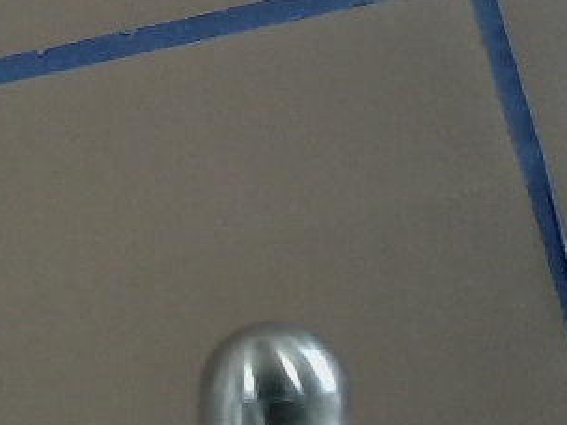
Give me the range from the camera to pixel (x=364, y=151). Report lengths in centimeters. Roughly is fine.
32
Give me the range from the camera to pixel (x=530, y=110). Report lengths in centimeters. Roughly is fine.
33
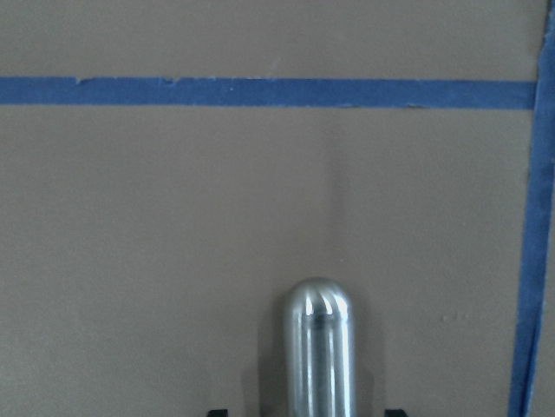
Give me the range from the camera to pixel (x=405, y=295). Report lengths in centimeters. Roughly is fine.
15
Give me the range from the camera to pixel (x=449, y=265). Report lengths in centimeters. Roughly is fine.
15
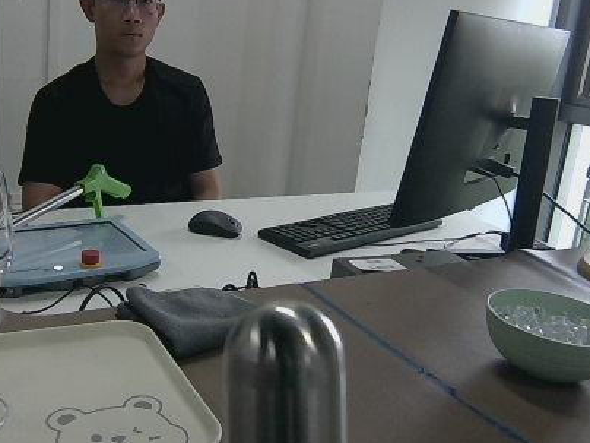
Give me the range from the camera to pixel (x=98, y=48). Report lengths in centimeters. Roughly is fine.
162
Give me the range from the camera to pixel (x=463, y=142). Report lengths in centimeters. Roughly is fine.
108
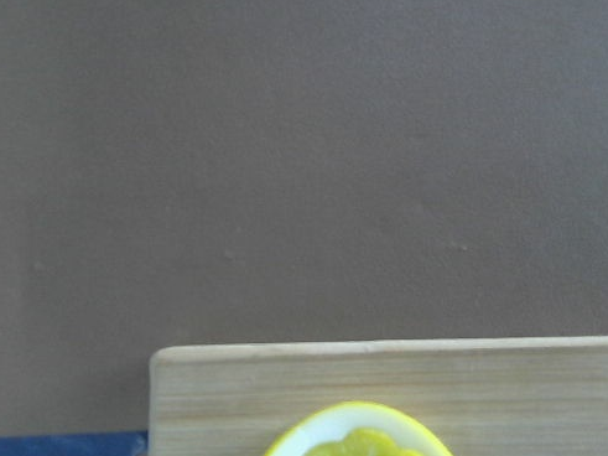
Give me the range from the camera to pixel (x=472, y=348). Report lengths in centimeters. Roughly is fine.
16
Give me the range from the camera to pixel (x=1, y=78). Report lengths in centimeters. Roughly is fine.
21
